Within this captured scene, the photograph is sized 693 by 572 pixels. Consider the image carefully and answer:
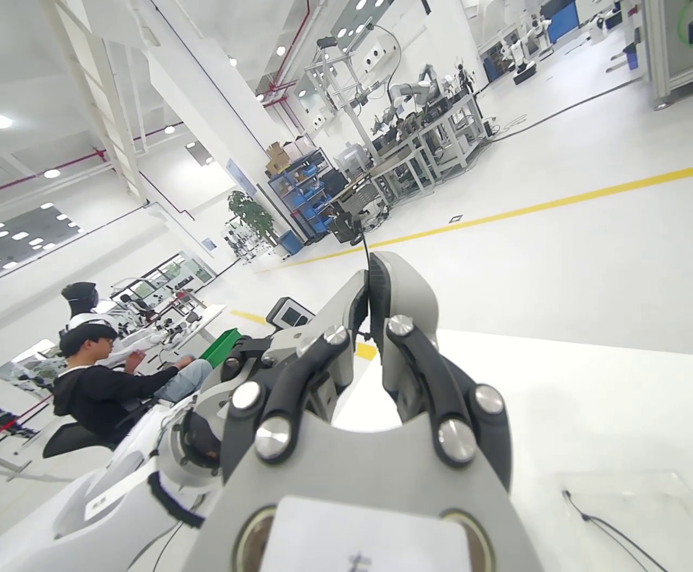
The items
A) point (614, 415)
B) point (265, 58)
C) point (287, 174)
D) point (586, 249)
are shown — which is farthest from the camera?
point (265, 58)

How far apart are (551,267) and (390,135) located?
3.505 meters

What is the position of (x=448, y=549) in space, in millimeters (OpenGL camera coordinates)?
(14, -50, -42)

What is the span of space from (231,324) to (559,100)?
232.27 inches

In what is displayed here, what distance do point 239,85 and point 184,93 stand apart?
39.33 inches

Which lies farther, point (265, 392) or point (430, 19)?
point (430, 19)

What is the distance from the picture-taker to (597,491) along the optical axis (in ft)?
0.787

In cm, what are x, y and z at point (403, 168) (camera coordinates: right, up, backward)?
(60.4, 166.7, -406.5)

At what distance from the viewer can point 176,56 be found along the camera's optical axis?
4.266 metres

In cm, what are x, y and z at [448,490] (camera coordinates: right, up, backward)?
(1.7, -4.7, -5.1)

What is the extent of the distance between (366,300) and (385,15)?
727.7 cm

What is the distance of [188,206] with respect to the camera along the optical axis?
21.297 feet

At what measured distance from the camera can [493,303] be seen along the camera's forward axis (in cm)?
138.8

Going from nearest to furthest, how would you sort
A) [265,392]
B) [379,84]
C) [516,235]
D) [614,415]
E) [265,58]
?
[265,392], [614,415], [516,235], [379,84], [265,58]

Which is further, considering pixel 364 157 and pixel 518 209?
pixel 364 157

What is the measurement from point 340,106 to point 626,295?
165.09 inches

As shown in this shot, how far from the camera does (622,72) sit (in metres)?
3.001

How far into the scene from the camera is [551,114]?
327.4 cm

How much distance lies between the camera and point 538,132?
3.073 metres

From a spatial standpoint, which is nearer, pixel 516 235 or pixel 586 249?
pixel 586 249

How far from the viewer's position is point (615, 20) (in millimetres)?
4452

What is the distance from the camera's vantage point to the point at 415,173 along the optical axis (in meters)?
3.686

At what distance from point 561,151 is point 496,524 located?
10.386ft
